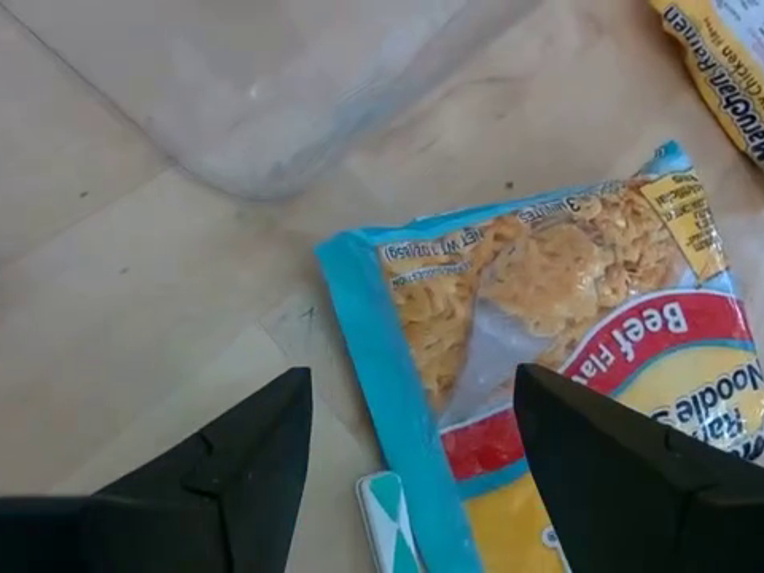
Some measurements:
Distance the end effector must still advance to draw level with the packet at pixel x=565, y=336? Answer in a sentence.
The axial distance from the jaws to the packet at pixel x=565, y=336 is 3.2 cm.
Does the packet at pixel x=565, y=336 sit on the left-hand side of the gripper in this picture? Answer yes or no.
No
